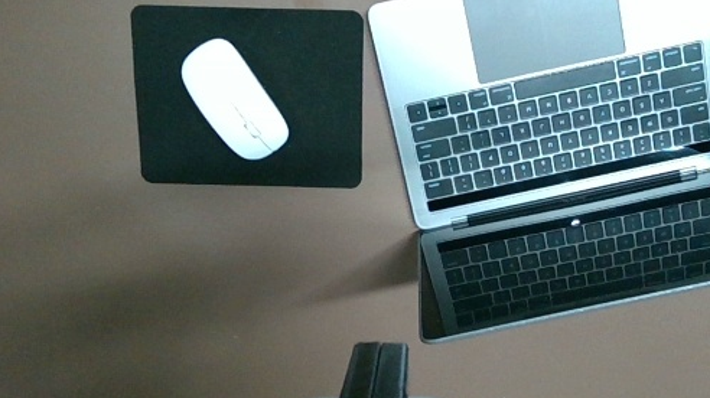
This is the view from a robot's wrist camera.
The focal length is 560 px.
With col = int(2 * x / width), which index would the white mouse at <231, 100> get, column 0 or column 1?
=> column 0
In the camera's view, should the gripper head right or left to get from the white mouse at <231, 100> to the laptop at <551, 87>?
=> right
